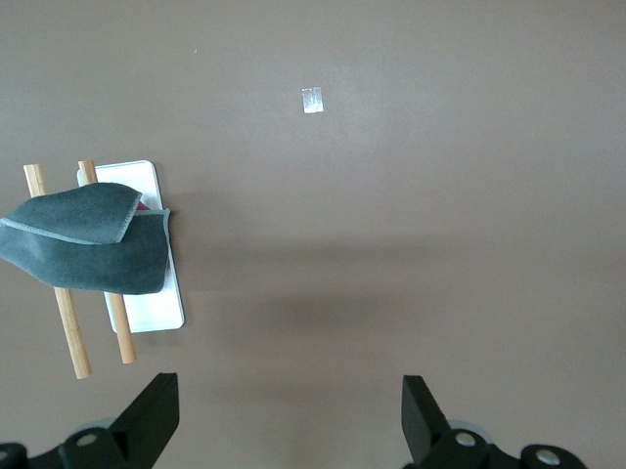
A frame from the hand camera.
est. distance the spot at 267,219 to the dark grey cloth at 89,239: 21 centimetres
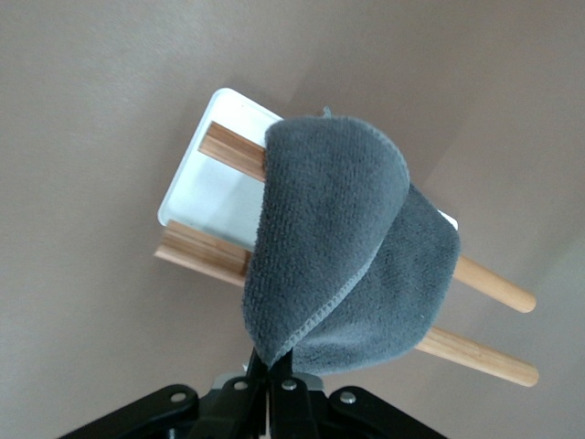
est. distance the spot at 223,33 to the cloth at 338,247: 17 centimetres
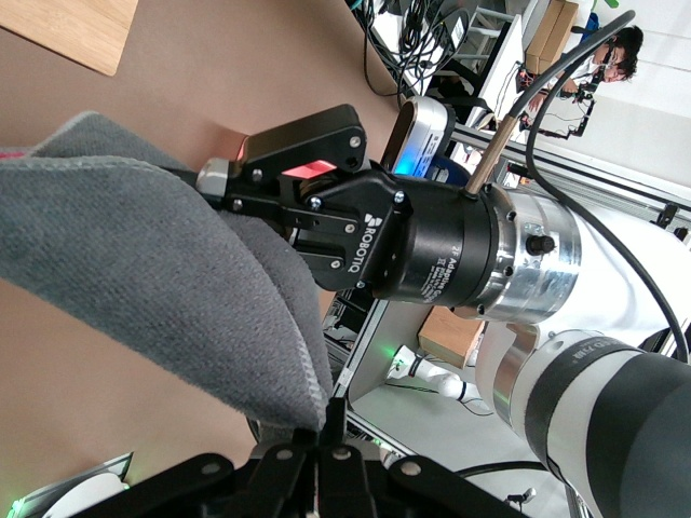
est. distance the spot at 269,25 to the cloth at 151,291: 63 centimetres
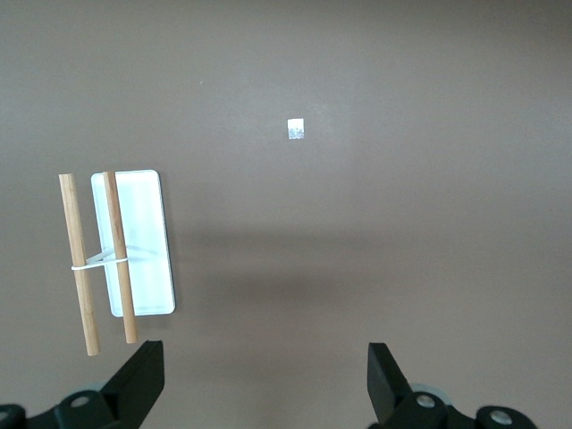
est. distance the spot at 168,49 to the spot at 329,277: 44 centimetres
